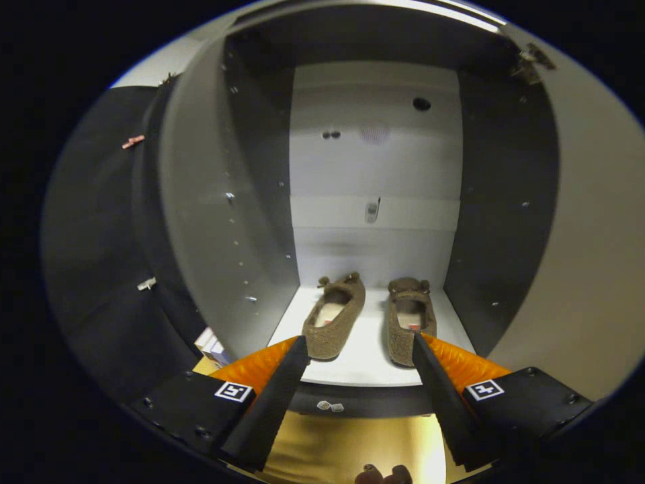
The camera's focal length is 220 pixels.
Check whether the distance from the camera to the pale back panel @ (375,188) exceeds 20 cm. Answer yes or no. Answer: yes
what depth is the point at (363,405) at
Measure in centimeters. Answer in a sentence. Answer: It's about 34.4 cm away.
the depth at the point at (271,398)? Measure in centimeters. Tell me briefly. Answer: Around 7.2 cm.
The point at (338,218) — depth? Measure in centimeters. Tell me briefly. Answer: Close to 44.4 cm.
